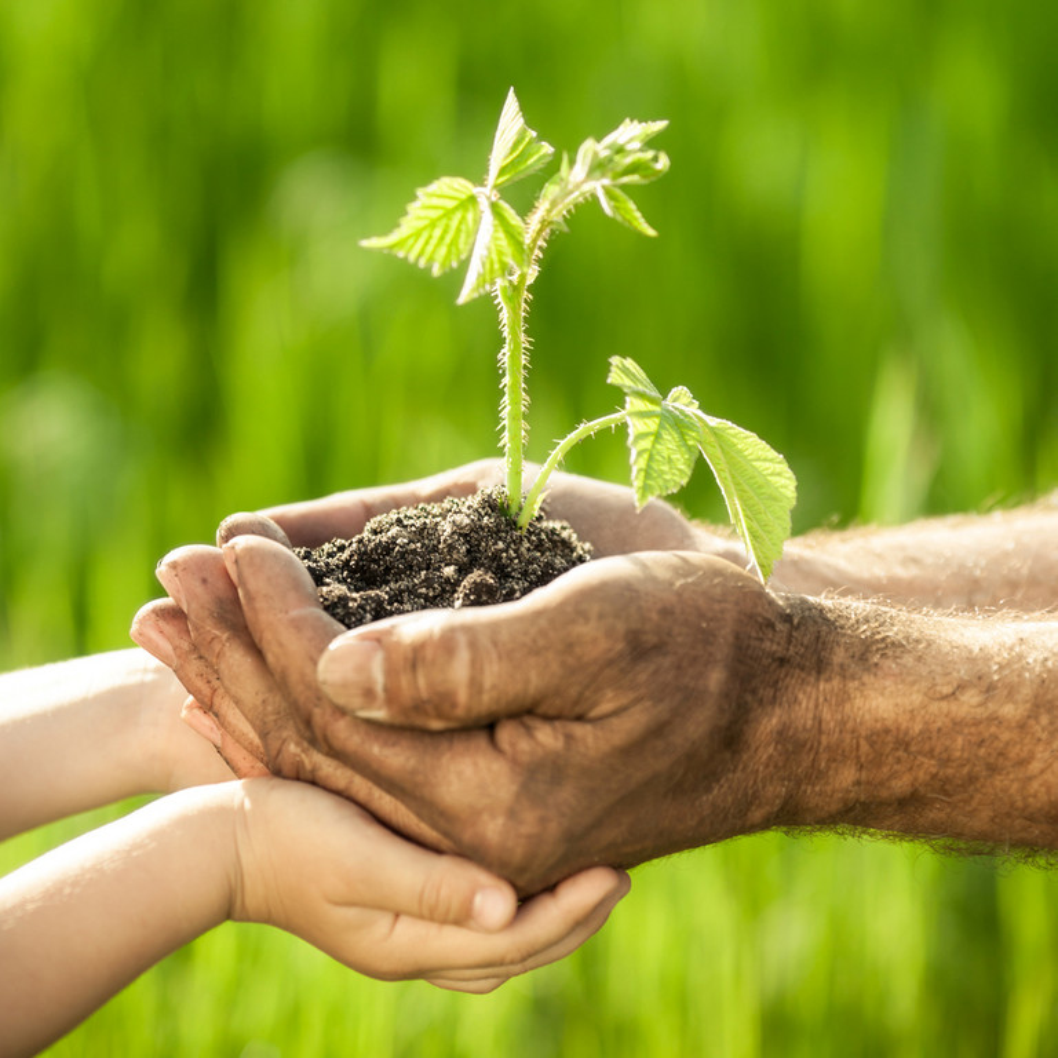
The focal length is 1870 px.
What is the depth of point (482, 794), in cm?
48.3
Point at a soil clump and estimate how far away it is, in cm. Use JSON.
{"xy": [440, 558], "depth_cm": 52.5}
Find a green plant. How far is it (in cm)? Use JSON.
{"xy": [510, 280], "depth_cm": 52.2}
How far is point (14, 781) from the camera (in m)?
0.575
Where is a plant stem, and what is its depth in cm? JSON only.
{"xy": [514, 386], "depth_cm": 53.1}
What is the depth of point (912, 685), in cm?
54.1
